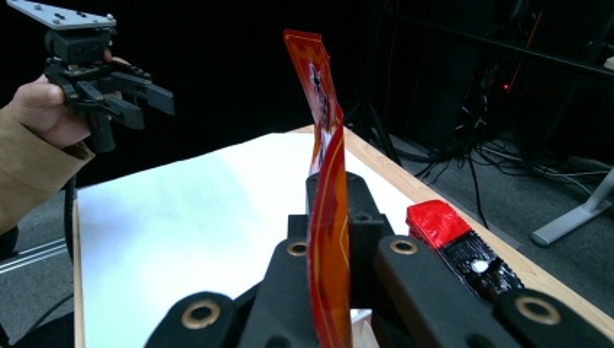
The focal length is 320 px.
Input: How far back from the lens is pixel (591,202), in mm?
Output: Its depth is about 1420 mm.
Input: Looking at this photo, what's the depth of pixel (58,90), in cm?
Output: Around 32.5 cm.
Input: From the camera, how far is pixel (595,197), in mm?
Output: Approximately 1402 mm.
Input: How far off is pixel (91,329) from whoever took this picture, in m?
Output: The depth is 0.373 m.
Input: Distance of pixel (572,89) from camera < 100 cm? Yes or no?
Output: no
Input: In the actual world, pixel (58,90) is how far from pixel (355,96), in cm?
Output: About 153.9 cm, straight-line.
